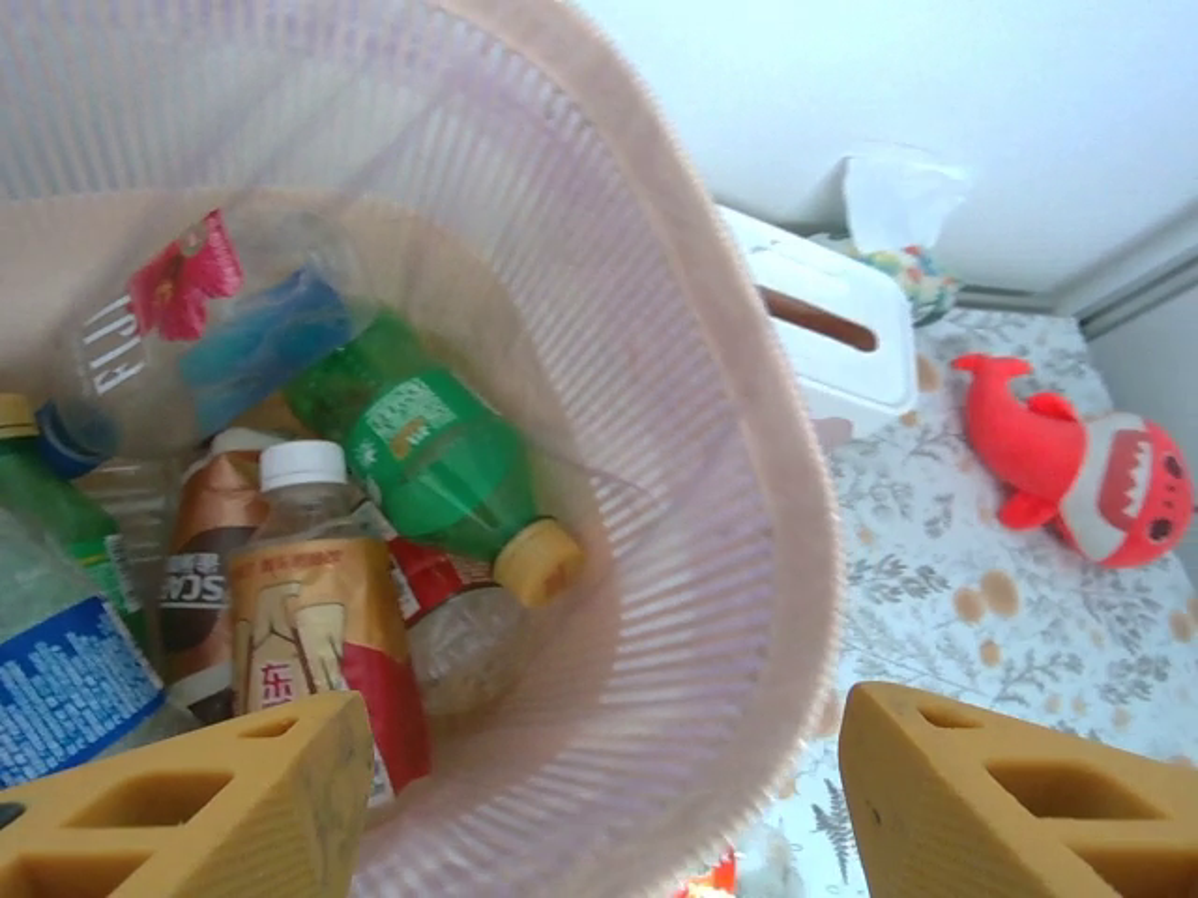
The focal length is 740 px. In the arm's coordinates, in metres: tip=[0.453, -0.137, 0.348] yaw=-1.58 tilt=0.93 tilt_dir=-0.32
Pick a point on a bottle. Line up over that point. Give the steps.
Bottle: pixel (143, 333)
Where the gripper would land: (407, 761)
Gap right in the image ≈ -0.106 m
Gap up in the image ≈ 0.136 m
Image right, in the arm's axes = (cos(yaw), sin(yaw)) = (cos(-1.58), sin(-1.58)) = (-0.009, -1.000)
Image up, in the arm's axes = (-sin(yaw), cos(yaw)) = (1.000, -0.009)
Move = gap right * image right + gap up * image up = -0.106 * (-0.009, -1.000) + 0.136 * (1.000, -0.009) = (0.137, 0.105) m
Goal = tip + move = (0.453, -0.137) + (0.137, 0.105) = (0.590, -0.032) m
Length of the move = sqrt(0.137^2 + 0.105^2) = 0.173 m
Lined up already (within 0.02 m)? 0.173 >= 0.02, so no
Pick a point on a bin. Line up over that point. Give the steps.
Bin: pixel (751, 373)
Where the gripper would land: (407, 761)
Gap right in the image ≈ 0.061 m
Gap up in the image ≈ 0.090 m
Image right, in the arm's axes = (cos(yaw), sin(yaw)) = (cos(-1.58), sin(-1.58)) = (-0.009, -1.000)
Image up, in the arm's axes = (-sin(yaw), cos(yaw)) = (1.000, -0.009)
Move = gap right * image right + gap up * image up = 0.061 * (-0.009, -1.000) + 0.090 * (1.000, -0.009) = (0.089, -0.062) m
Goal = tip + move = (0.453, -0.137) + (0.089, -0.062) = (0.542, -0.199) m
Length of the move = sqrt(0.089^2 + (-0.062)^2) = 0.108 m
Lined up already (within 0.02 m)? 0.108 >= 0.02, so no
